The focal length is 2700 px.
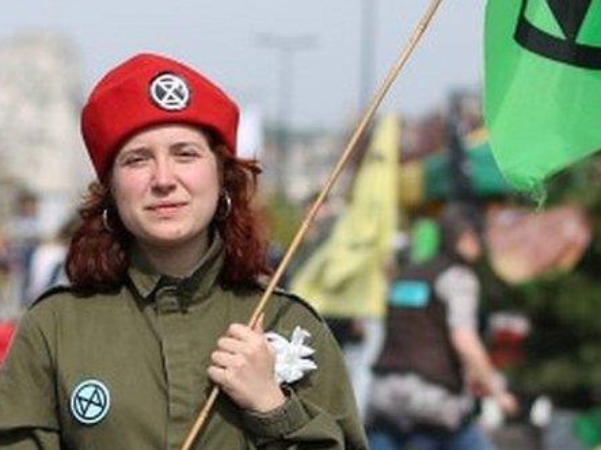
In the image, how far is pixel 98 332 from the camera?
4.03m

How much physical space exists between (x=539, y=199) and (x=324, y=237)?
11439 millimetres

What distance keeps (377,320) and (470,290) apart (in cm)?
382

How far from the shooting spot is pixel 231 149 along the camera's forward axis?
4.15 meters

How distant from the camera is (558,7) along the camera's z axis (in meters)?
5.00

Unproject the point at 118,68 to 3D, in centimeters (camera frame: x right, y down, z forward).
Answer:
(-28, -24, 417)

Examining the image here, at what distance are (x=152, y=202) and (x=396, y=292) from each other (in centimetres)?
795

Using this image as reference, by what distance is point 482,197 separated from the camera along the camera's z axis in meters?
21.2

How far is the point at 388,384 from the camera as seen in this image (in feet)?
37.9

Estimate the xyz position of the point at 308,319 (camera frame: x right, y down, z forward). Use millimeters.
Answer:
(12, 145, 4136)

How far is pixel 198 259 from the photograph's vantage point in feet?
13.5

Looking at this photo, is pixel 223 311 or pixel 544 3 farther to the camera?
pixel 544 3

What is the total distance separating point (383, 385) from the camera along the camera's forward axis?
11.6 m

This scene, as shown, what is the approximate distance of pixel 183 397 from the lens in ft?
13.0

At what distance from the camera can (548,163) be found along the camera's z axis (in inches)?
194

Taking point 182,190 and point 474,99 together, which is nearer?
point 182,190

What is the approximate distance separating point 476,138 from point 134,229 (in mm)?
18415

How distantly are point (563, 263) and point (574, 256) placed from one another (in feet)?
0.27

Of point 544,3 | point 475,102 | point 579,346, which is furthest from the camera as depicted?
point 475,102

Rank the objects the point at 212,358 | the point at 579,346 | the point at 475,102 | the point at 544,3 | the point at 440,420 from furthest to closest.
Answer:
the point at 475,102 > the point at 579,346 > the point at 440,420 > the point at 544,3 > the point at 212,358

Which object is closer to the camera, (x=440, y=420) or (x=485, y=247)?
(x=440, y=420)

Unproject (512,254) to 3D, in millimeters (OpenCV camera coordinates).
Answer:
(1332, 184, 16965)

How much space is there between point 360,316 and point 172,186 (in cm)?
1000
